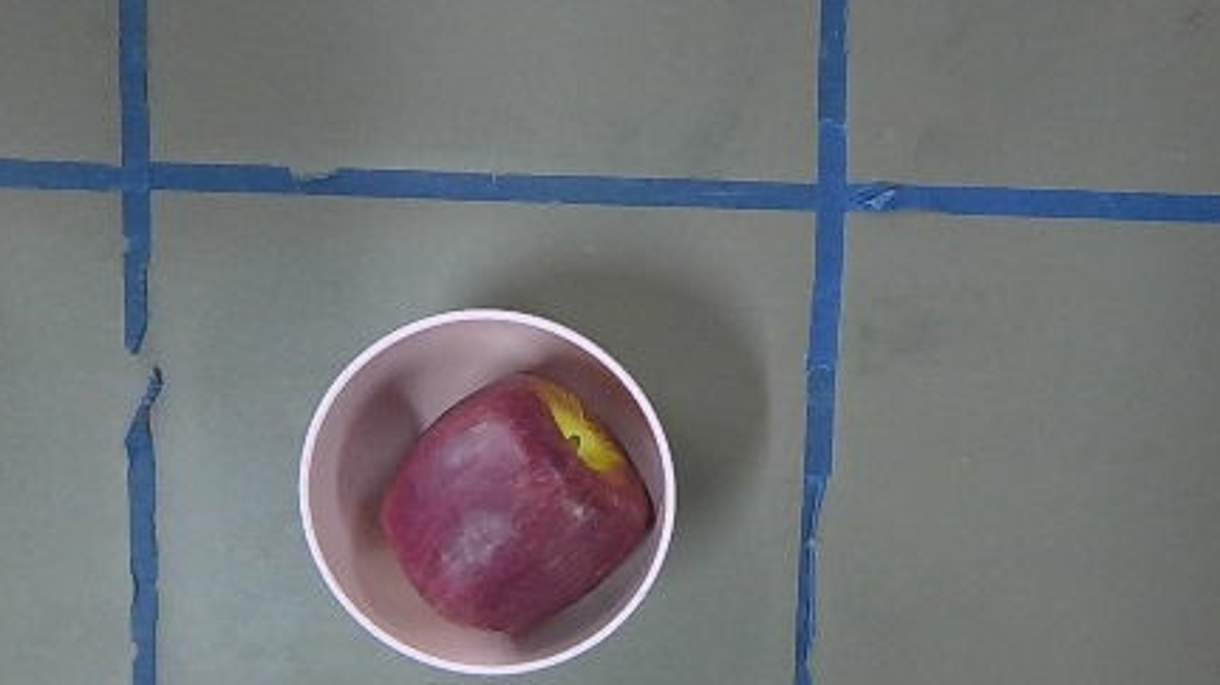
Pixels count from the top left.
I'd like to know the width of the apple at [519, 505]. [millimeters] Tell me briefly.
Width-wise, the apple at [519, 505] comes in at 77 mm.
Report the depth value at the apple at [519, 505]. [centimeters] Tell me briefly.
The camera is separated from the apple at [519, 505] by 40.6 cm.
